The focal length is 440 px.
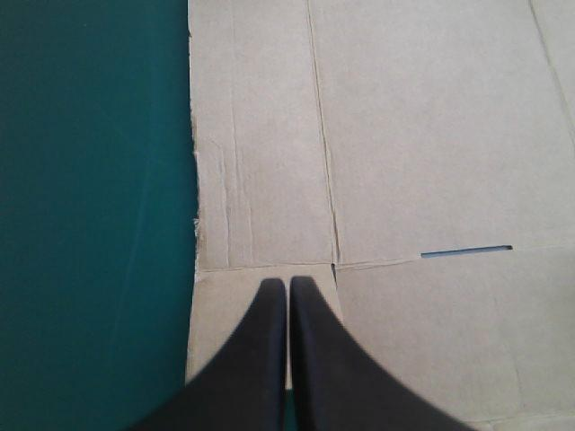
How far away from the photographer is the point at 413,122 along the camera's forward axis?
0.33m

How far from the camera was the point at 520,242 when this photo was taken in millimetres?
296

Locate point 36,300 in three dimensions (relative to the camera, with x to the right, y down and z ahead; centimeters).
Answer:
(-17.8, 7.7, 32.2)

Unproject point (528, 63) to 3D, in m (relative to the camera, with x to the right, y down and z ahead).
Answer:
(0.180, -0.096, 0.331)

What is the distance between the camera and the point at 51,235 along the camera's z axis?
33.5 cm

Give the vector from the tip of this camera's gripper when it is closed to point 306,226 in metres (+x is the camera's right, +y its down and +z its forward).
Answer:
(0.014, -0.008, 0.193)

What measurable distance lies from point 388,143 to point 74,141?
0.24 meters

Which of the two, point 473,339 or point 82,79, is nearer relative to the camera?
point 473,339

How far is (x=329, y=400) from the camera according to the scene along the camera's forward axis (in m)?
0.07

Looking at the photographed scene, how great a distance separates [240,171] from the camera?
1.083ft

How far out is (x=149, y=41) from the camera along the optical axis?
0.37 meters

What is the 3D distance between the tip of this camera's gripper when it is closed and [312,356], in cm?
4.1

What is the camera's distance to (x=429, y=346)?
28.5 centimetres

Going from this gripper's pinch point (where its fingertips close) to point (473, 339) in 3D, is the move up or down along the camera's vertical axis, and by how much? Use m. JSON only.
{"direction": "down", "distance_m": 0.061}

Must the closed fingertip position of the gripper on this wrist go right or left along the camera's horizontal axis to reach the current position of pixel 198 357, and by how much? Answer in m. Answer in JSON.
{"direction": "left", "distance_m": 0.052}

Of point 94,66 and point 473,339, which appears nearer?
point 473,339

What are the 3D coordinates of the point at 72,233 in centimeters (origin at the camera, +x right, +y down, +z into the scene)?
(-15.7, 2.9, 33.3)

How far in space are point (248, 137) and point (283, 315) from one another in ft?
0.83

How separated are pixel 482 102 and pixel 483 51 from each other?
0.141ft

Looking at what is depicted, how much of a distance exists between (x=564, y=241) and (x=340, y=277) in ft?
0.48

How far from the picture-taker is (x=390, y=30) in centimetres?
35.1

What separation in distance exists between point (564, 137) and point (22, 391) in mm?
412

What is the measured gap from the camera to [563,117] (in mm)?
316

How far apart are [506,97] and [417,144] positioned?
73mm
